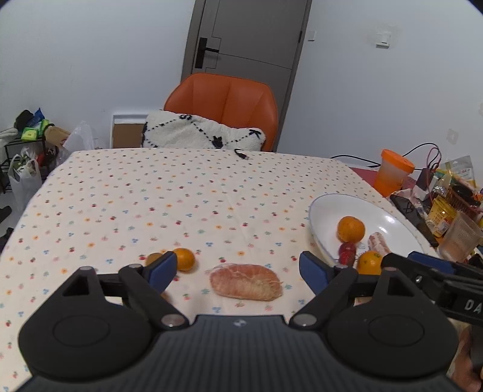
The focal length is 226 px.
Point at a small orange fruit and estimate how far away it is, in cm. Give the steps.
Position in the image: (184, 258)
Endpoints: (182, 247), (188, 271)
Size in the image = sqrt((188 - 182)^2 + (271 - 247)^2) = 25 px
True size ≈ 2.5 cm
Distance from the camera = focal length * true size / size in the image = 226 * 2.5 / 25 = 22.6 cm
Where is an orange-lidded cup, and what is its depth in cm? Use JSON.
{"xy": [392, 174], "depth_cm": 46.9}
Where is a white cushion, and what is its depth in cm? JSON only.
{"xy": [202, 134], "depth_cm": 81.1}
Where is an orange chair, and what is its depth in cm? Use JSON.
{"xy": [224, 102], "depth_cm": 90.7}
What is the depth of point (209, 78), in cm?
87.8
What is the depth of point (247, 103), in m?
0.882
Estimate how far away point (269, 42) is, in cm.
139.8
